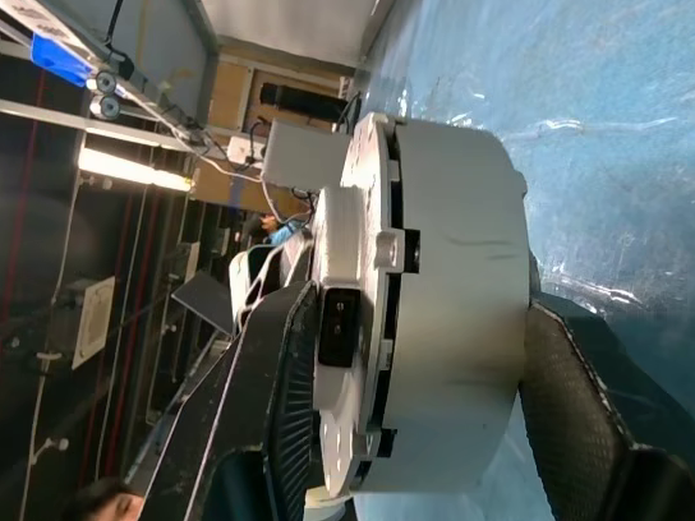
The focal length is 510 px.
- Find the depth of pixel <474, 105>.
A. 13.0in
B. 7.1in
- A
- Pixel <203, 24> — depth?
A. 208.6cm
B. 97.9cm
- B
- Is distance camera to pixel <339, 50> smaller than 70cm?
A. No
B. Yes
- A
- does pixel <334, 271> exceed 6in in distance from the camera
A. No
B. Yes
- A
